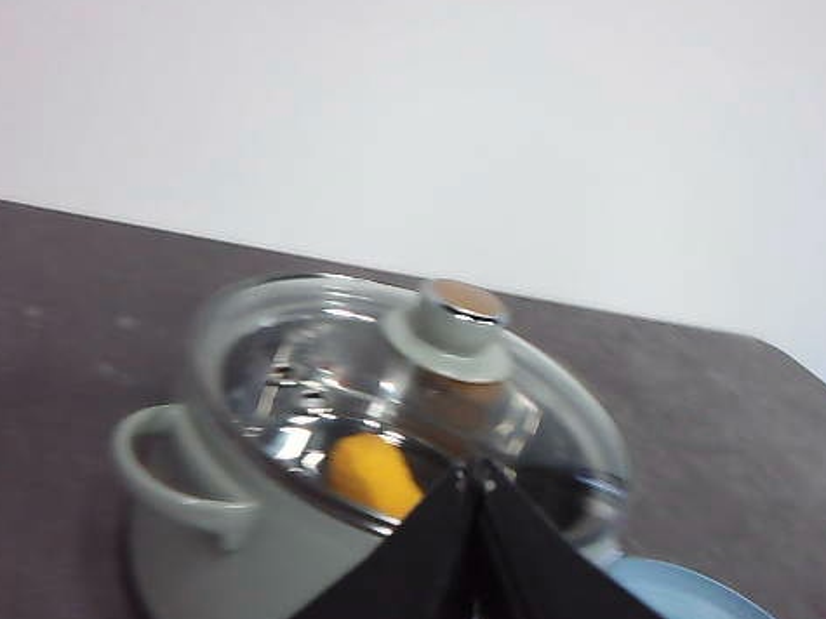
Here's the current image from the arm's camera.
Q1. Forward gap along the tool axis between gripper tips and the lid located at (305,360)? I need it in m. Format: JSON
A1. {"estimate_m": 0.323}

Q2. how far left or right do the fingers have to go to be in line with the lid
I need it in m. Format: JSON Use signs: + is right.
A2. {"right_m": -0.102}

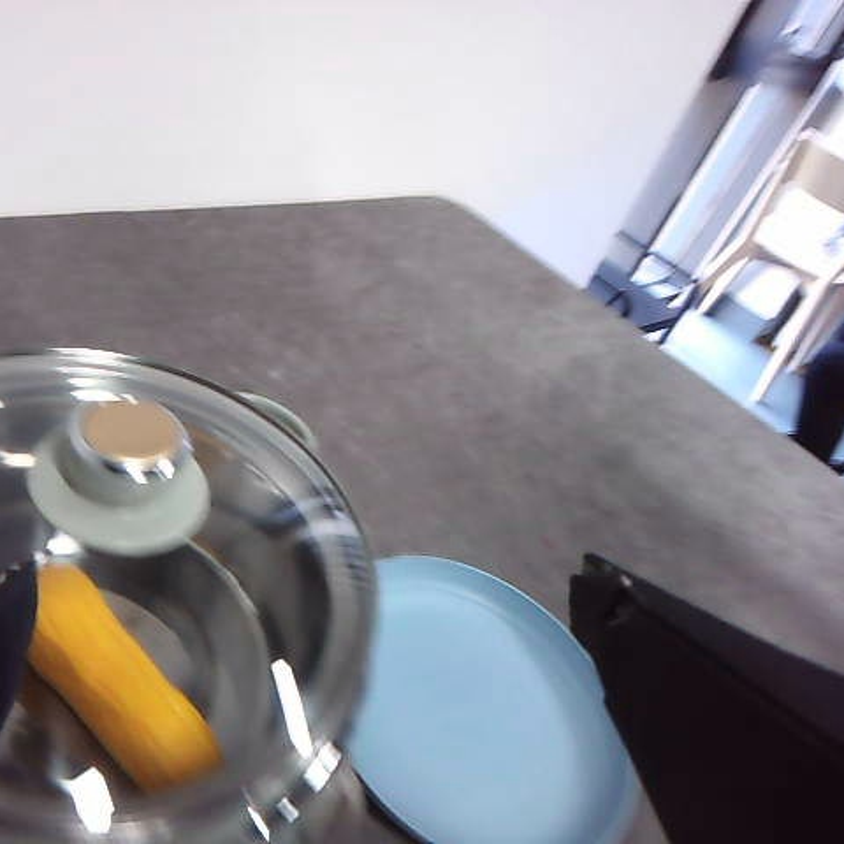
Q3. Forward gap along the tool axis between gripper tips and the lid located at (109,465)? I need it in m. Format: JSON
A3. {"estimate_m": 0.158}

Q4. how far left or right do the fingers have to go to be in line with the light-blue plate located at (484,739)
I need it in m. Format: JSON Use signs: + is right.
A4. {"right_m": 0.104}

